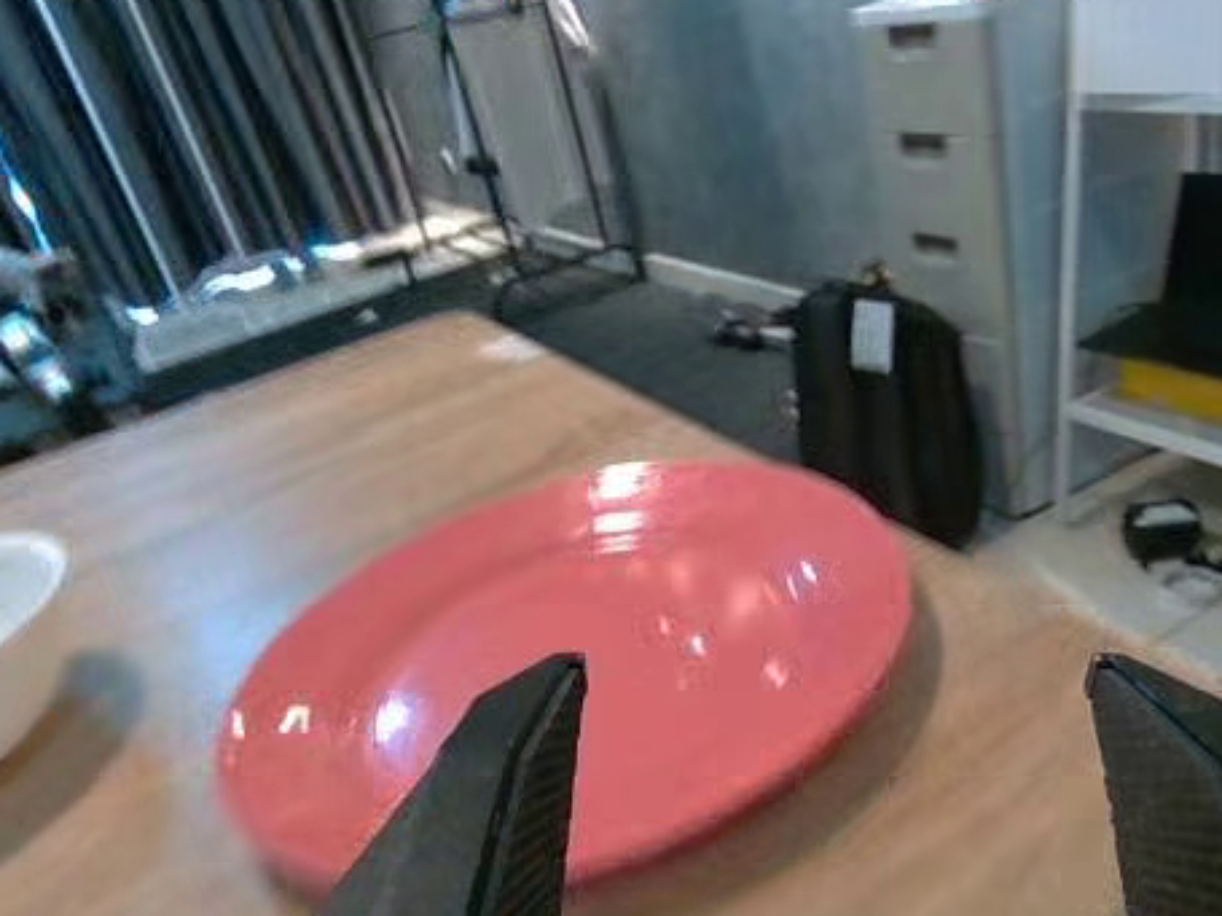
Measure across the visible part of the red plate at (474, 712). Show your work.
Real size ≈ 19.6 cm
Opposite edges: (224, 796), (907, 569)
Apparent size = sqrt((907 - 224)^2 + (796 - 569)^2) = 720 px
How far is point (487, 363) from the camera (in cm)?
63.1
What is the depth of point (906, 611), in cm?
29.6
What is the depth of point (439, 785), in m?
0.086
